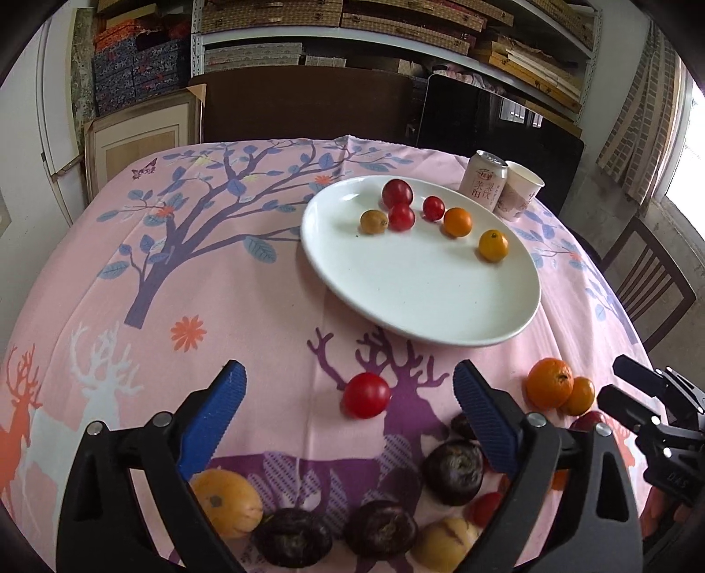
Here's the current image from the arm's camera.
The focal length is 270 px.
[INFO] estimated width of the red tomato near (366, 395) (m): 0.029
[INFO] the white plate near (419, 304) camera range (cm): 23.3
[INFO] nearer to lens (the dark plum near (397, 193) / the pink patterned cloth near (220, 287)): pink patterned cloth
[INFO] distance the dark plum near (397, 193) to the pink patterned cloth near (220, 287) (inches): 8.6
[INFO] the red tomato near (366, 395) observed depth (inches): 6.1
